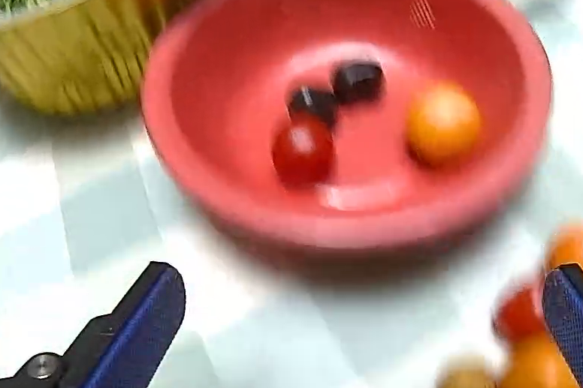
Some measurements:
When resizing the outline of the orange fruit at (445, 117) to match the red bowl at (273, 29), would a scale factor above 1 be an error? No.
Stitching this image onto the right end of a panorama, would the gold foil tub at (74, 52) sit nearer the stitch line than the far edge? Yes.
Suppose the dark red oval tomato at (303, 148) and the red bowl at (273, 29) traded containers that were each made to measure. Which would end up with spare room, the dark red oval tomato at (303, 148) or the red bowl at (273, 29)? The dark red oval tomato.
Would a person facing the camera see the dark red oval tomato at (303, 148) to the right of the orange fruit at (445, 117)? Yes.
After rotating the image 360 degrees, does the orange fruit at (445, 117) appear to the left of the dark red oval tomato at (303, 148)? No.
